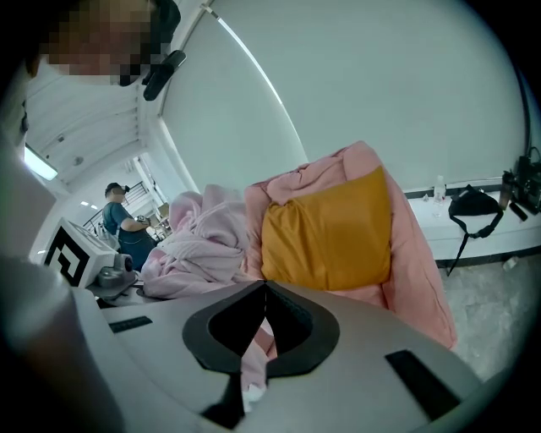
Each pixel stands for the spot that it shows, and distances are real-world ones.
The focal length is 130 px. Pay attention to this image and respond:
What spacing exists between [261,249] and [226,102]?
3.743ft

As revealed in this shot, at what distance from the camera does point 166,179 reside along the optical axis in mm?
1983

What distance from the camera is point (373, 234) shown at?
0.301 m

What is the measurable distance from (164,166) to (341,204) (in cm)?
258.8

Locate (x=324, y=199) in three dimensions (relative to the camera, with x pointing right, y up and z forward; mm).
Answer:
(177, 57, 396)

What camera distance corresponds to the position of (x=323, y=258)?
373 mm

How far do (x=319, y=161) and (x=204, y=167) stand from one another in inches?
55.86

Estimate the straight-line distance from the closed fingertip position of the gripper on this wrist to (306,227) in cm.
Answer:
33.9

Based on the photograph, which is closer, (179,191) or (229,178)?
(229,178)

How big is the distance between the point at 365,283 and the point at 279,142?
36.43 inches

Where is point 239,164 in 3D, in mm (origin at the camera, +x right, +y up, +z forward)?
(-281, 486, 1122)

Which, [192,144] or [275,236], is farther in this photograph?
[192,144]

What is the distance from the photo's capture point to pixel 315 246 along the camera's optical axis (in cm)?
39.0

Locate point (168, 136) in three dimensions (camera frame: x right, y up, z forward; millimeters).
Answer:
(-1562, 1237, 1469)

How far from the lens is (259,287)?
9.3 centimetres

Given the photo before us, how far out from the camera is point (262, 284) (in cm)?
9.6

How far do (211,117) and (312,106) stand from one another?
3.009ft

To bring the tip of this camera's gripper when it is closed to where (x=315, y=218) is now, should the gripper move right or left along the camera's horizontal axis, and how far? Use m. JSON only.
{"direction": "right", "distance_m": 0.155}

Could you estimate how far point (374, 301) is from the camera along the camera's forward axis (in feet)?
0.994

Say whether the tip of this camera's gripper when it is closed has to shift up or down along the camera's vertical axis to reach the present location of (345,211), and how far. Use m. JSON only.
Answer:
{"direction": "up", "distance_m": 0.070}

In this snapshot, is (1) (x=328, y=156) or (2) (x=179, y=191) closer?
(1) (x=328, y=156)

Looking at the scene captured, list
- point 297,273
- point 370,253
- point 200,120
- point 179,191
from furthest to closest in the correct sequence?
point 179,191
point 200,120
point 297,273
point 370,253

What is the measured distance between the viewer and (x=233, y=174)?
1.236m

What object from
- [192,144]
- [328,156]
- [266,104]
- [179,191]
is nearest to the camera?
[328,156]

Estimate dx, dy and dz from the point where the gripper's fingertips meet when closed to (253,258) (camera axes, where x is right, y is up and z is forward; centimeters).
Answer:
(-6.3, -12.1, 40.9)

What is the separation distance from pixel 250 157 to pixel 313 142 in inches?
20.97

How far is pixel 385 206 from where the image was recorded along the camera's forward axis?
0.306m
